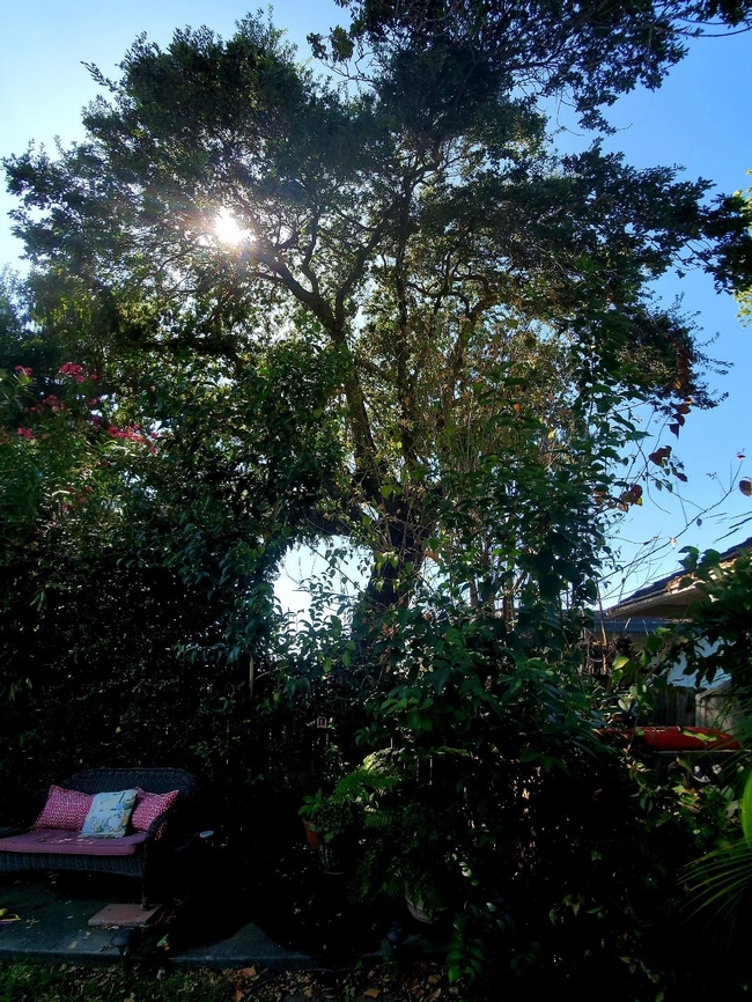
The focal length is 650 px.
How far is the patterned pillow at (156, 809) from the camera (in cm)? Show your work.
Opposite edges: (132, 828), (178, 791)
True size ~ 40.4 cm
Size in the image = sqrt((178 - 132)**2 + (828 - 791)**2) = 59 px
Depth = focal length * true size / size in the image = 650 * 40.4 / 59 = 445.1 cm
